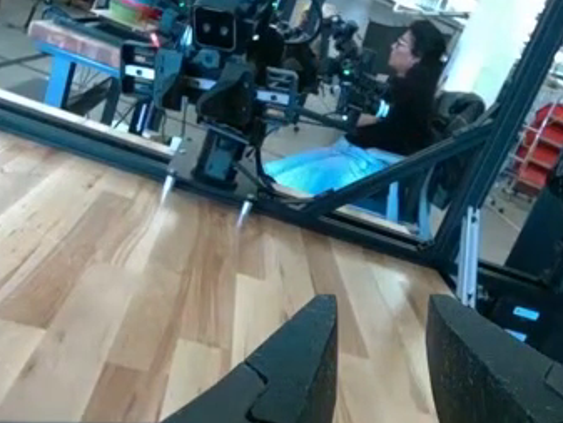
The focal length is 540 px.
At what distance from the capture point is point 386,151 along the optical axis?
2.32 m

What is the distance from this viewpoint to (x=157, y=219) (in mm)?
634

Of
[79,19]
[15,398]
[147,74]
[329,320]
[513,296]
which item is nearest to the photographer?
[329,320]

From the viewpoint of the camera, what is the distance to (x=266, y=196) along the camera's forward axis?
0.78 meters

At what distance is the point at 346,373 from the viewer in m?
0.47

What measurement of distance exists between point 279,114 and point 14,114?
1.257 ft

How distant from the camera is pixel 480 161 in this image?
2.531ft

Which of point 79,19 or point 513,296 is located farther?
point 79,19

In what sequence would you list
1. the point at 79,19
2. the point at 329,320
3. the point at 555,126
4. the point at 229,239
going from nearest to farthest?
1. the point at 329,320
2. the point at 229,239
3. the point at 79,19
4. the point at 555,126

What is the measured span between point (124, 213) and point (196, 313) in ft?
0.64

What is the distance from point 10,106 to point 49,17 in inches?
47.19

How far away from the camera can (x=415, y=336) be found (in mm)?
577

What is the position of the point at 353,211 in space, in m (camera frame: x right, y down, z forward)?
(0.119, 0.000, 0.878)

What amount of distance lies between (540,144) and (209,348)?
482.8 centimetres

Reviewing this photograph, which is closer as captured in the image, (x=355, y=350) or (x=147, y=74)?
(x=355, y=350)

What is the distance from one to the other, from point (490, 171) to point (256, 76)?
1.311 ft

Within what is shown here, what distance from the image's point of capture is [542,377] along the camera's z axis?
6.7 centimetres

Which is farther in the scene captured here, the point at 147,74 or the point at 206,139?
the point at 206,139

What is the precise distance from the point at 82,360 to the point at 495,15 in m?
4.22

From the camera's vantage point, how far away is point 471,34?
3943mm

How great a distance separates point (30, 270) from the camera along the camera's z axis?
45.6 centimetres

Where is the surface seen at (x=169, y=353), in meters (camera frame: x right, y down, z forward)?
(-0.083, 0.106, 0.413)

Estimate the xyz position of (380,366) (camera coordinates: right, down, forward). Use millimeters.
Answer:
(93, 145, 495)
